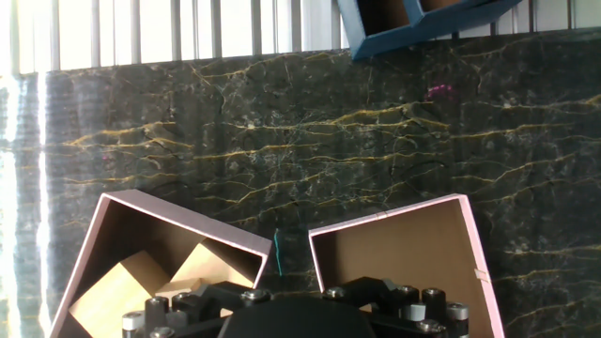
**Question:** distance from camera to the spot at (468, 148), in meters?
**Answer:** The range from the camera to the spot at (468, 148) is 0.433 m.

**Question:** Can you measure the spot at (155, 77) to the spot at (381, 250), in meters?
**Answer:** Taking depth into account, the spot at (155, 77) and the spot at (381, 250) are 0.285 m apart.

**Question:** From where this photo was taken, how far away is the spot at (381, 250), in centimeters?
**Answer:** The spot at (381, 250) sits 42.6 cm from the camera.

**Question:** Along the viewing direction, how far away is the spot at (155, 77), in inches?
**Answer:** Relative to the camera, the spot at (155, 77) sits at a depth of 16.7 in.

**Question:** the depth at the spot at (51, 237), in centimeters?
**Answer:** Looking through the camera, the spot at (51, 237) is about 42.2 cm away.

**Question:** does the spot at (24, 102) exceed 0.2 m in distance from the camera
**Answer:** yes

